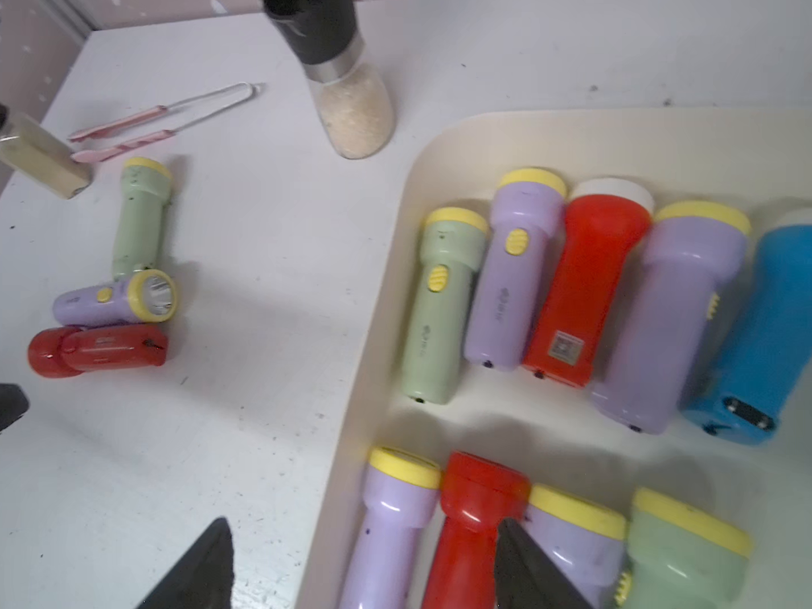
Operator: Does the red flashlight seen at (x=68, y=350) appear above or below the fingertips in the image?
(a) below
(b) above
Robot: b
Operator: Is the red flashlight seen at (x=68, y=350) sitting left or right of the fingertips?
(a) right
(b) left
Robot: b
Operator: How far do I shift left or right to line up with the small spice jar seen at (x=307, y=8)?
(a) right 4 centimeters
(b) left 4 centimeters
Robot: b
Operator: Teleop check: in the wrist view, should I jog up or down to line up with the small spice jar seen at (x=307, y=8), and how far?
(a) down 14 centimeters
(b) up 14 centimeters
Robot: b
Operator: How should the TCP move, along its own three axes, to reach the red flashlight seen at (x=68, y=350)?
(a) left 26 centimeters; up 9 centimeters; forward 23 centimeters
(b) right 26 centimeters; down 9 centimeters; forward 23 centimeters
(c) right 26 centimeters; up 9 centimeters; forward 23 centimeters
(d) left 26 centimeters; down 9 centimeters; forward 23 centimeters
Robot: d
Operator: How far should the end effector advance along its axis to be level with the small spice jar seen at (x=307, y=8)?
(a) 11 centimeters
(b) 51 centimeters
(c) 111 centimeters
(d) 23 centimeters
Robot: d
